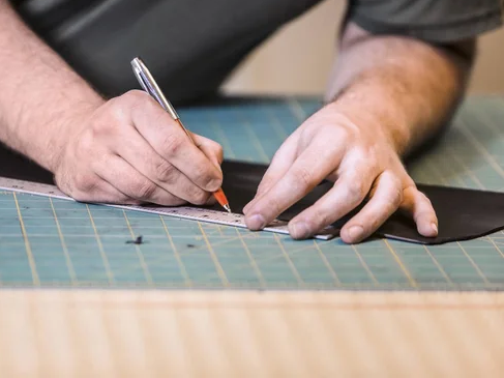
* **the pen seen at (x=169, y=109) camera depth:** 0.928 m
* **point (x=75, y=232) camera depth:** 0.898 m
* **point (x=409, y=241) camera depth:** 0.917 m
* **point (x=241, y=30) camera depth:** 1.186 m
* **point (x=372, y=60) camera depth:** 1.171 m
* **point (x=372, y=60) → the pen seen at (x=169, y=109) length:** 0.304 m
